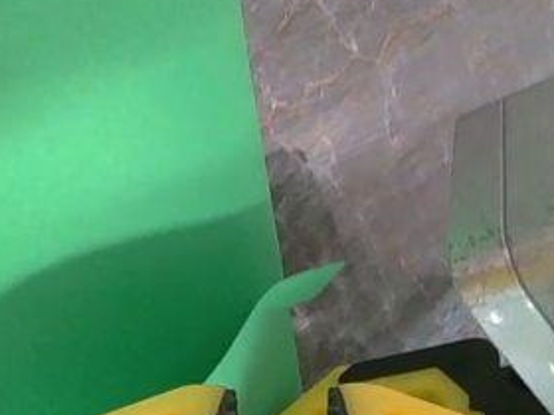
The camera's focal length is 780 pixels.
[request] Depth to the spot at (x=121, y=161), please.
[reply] ~145 millimetres
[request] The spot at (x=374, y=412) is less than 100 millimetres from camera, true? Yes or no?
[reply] yes
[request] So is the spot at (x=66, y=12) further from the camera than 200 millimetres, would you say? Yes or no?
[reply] no
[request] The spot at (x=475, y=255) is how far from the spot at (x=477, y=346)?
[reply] ~72 millimetres
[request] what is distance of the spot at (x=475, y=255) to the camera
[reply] ~108 millimetres
